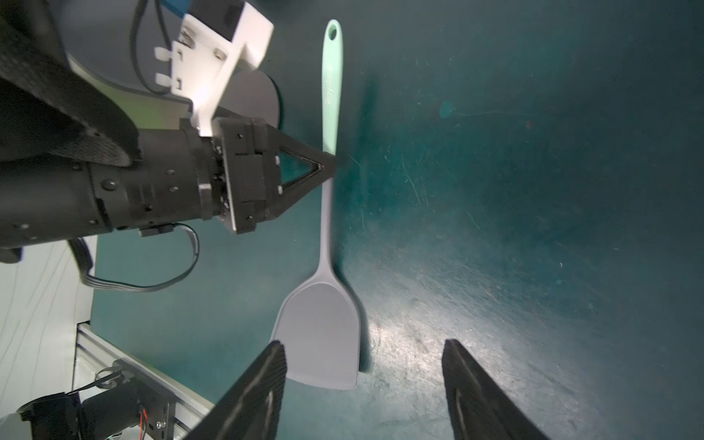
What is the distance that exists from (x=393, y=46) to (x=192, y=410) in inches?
20.90

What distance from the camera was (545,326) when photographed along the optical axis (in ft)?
0.60

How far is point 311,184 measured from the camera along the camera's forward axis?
209mm

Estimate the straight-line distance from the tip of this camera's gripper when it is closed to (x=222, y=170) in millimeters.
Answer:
138

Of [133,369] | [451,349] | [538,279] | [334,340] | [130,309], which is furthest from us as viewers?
[130,309]

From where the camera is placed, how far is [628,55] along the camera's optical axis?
6.82 inches

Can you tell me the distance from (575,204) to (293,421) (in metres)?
0.34

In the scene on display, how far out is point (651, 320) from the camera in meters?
0.16

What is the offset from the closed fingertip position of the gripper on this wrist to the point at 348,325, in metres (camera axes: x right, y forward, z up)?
(-0.013, 0.158, -0.056)

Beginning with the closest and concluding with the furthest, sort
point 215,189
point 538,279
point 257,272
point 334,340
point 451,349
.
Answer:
point 451,349 < point 215,189 < point 538,279 < point 334,340 < point 257,272

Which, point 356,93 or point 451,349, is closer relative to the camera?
point 451,349

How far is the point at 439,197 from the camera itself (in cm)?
22.6

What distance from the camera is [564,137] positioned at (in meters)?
0.19

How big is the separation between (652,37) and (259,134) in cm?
27.5

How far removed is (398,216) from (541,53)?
16.8 centimetres

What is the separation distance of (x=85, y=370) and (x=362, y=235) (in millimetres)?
721

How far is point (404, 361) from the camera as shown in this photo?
230mm

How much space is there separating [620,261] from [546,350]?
0.251ft

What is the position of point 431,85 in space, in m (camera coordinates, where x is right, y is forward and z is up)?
(0.068, 0.236, 0.115)

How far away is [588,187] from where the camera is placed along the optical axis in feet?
0.59

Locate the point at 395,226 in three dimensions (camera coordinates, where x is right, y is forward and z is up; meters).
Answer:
(0.034, 0.242, -0.011)

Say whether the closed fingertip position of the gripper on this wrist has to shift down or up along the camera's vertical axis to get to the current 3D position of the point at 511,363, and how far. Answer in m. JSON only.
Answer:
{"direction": "down", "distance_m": 0.059}

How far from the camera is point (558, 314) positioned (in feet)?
0.60

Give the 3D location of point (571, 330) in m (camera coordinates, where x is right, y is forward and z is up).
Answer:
(0.151, 0.178, -0.079)

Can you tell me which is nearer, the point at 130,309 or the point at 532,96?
the point at 532,96

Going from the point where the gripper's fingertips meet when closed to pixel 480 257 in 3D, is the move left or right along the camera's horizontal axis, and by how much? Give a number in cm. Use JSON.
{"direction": "right", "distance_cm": 10.0}

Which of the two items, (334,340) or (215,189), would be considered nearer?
(215,189)
